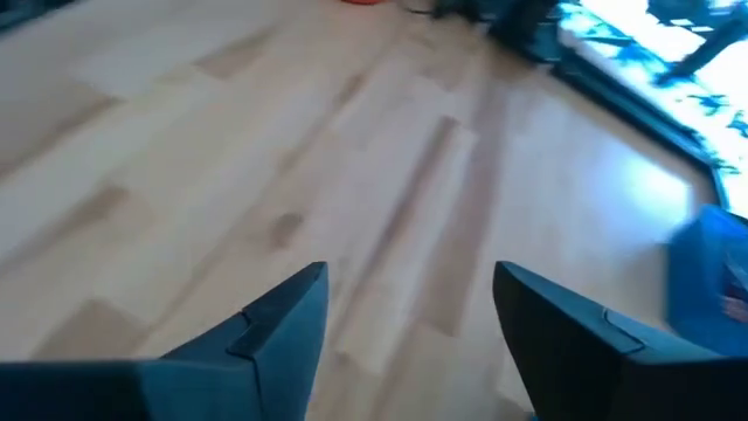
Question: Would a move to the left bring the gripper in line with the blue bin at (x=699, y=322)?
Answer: no

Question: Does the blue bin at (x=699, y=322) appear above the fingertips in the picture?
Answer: no

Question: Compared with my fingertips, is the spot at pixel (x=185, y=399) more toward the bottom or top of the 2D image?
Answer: bottom

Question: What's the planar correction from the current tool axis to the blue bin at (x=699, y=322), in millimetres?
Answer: right 297 mm, down 171 mm

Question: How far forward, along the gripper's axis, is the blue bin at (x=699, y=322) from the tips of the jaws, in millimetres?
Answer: 205 mm

